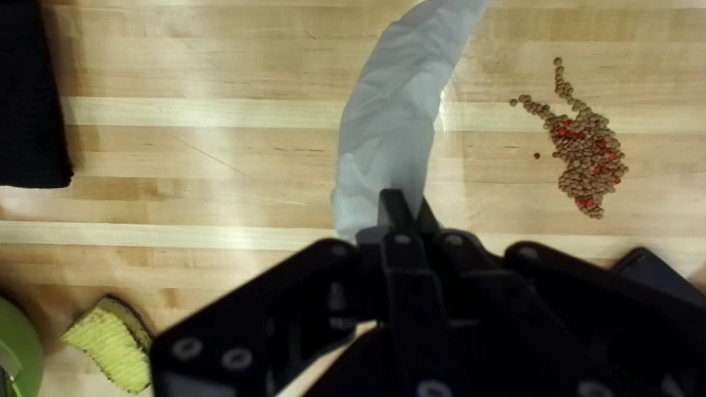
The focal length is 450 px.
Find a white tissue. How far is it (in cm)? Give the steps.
Location: (389, 113)
Edges: (357, 82), (438, 109)
Size in the image = √((438 - 357)² + (109 - 82)²) = 85 px
Actual size ≈ 3.4 cm
Depth = focal length · actual size / size in the image = 450 · 3.4 / 85 = 18.0 cm
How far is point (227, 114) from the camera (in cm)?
41.0
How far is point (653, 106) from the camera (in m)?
0.393
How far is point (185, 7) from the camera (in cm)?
37.4
